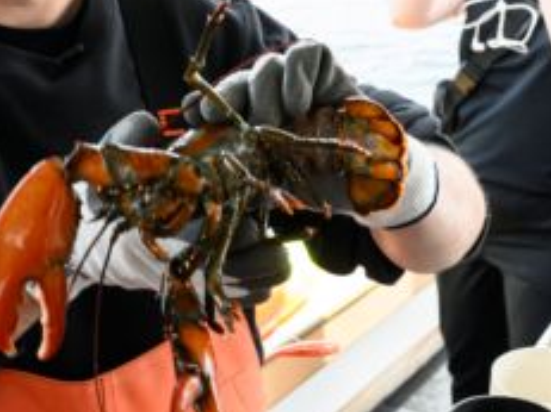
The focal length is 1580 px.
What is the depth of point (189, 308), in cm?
137.4
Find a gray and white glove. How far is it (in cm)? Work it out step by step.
Pixel: (294, 101)
Edge pixels: (234, 72), (430, 208)
Apparent size = sqrt((430 - 234)**2 + (208 - 72)**2) = 239 px
Actual size ~ 21.6 cm
Depth = focal length * actual size / apparent size = 1580 * 21.6 / 239 = 142.8 cm
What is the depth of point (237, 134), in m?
1.405
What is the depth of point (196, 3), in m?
1.711
